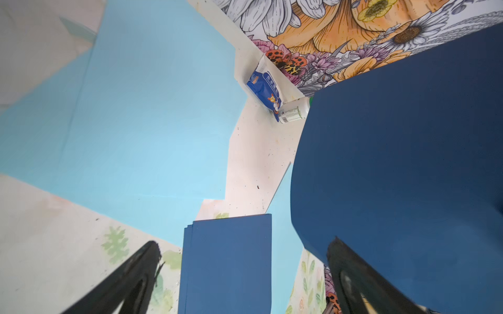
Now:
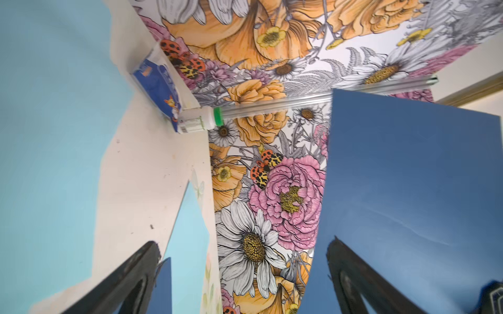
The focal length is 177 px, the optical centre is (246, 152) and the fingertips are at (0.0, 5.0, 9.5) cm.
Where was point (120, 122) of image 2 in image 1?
[238, 118]
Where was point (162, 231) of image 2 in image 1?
[266, 193]
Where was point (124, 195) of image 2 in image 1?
[241, 162]
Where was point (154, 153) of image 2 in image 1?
[261, 137]
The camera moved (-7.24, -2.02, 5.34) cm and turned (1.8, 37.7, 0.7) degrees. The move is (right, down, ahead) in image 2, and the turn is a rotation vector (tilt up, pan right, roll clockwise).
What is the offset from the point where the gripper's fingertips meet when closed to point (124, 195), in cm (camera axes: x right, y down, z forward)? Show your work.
Same point in image 1: (241, 162)
Lens distortion: small, but non-square pixels can throw off triangulation
Depth ~ 21.9 cm
Right of the camera ~ -15.1 cm
Down from the camera ~ 5.1 cm
Offset = (right, down, depth) - fingertips = (-15.1, 5.1, 21.9) - (0.0, 5.0, 9.5) = (-15.1, 0.1, 12.4) cm
Between the fingers? no
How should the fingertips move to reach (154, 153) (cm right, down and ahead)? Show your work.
Same point in image 1: (261, 137)
Lens distortion: small
With the camera's turn undone = (261, 137) rotated by (-1.8, -37.7, -0.7) degrees = (132, 141)
Parallax in x = 132 - 154 = -22 px
Pixels from centre = 132 - 246 = -114 px
Depth = (focal length * move right - pixels from centre * move ahead) / parallax = (177 * (-7.24) - (-114) * 5.34) / (-22) = (-1281.48 - (-608.76)) / (-22) = -672.72 / (-22) = 30.6 cm
Right of the camera = (x - centre x) * depth / focal length = (154 - 246) * 30.6 / 177 = -15.9 cm
Down from the camera = (y - centre y) * depth / focal length = (153 - 152) * 30.6 / 177 = 0.2 cm
Offset = (right, down, depth) - fingertips = (-15.9, 0.2, 30.6) - (0.0, 5.0, 9.5) = (-15.9, -4.8, 21.1) cm
Between the fingers? no
